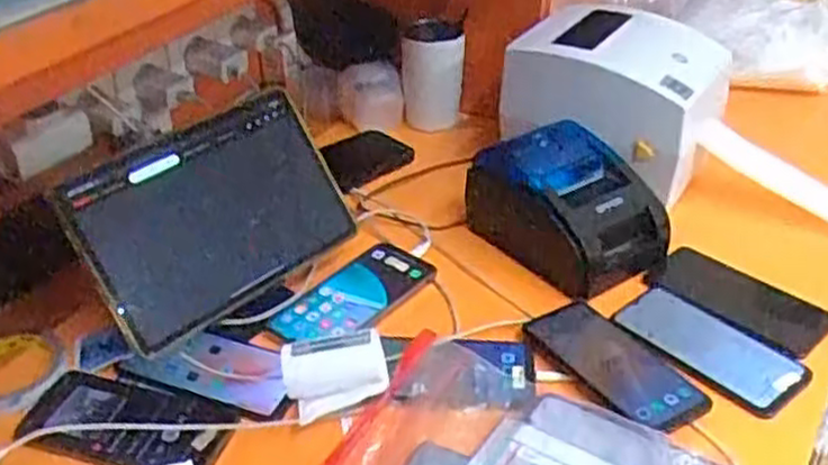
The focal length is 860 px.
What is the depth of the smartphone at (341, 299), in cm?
84.3
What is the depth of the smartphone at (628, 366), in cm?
74.7
